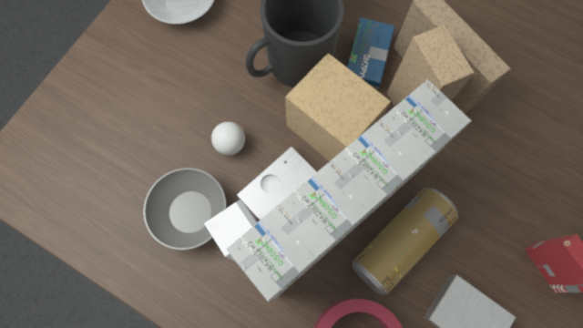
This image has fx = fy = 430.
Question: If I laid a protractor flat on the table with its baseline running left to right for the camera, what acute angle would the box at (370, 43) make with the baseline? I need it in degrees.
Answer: 74

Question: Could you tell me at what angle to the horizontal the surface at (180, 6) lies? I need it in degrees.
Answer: 0

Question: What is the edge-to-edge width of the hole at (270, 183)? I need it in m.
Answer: 0.025

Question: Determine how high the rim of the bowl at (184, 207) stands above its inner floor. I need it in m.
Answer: 0.029

